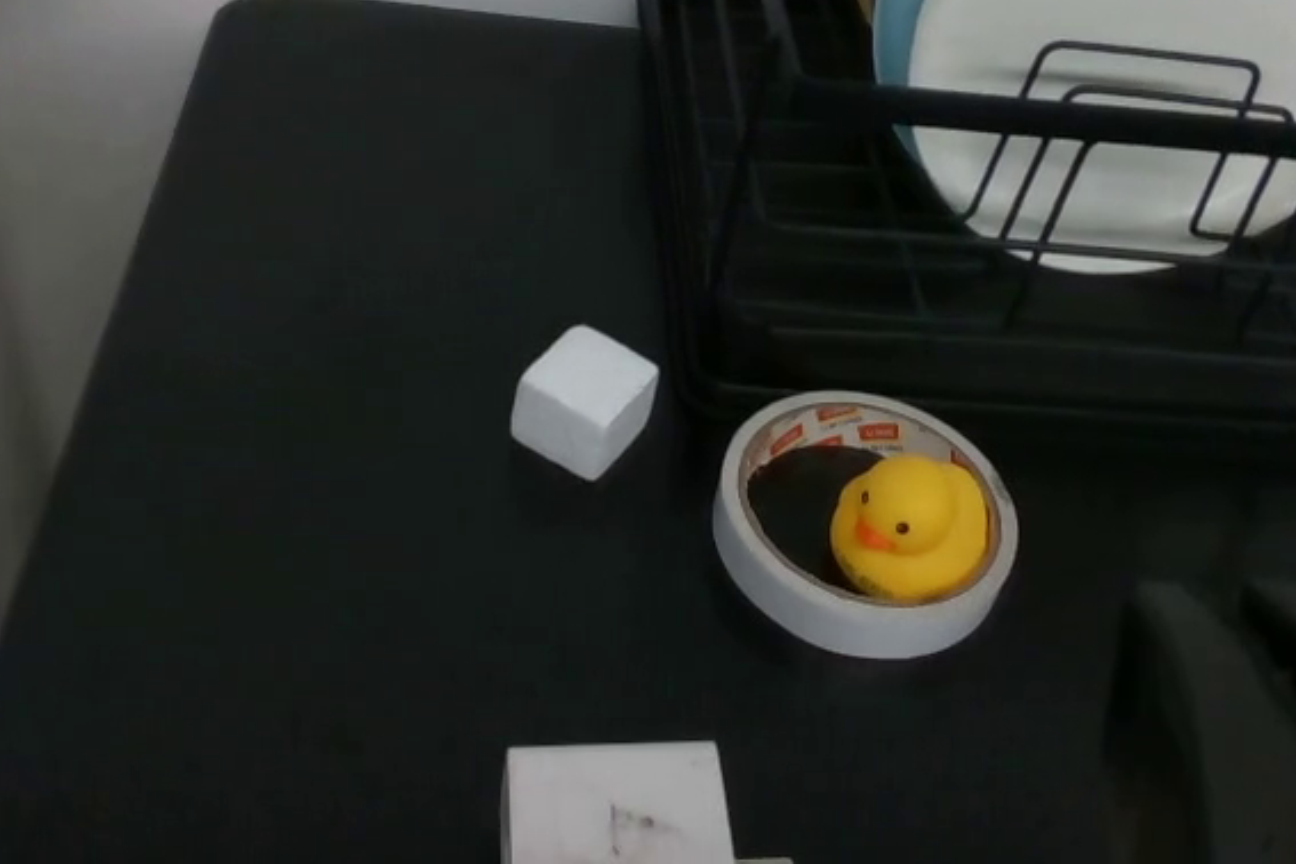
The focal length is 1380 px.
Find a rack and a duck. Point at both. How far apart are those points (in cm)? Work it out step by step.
Rack: pixel (819, 264), depth ~ 54.6 cm
Duck: pixel (910, 522), depth ~ 42.1 cm
Difference across the image ~ 8.7 cm
Depth difference = 54.6 - 42.1 = 12.5 cm
Straight-line distance = sqrt(difference across the image**2 + depth difference**2) = sqrt(8.7**2 + 12.5**2) = 15.2 cm
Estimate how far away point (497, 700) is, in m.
0.388
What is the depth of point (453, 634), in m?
0.402
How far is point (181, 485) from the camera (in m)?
0.429
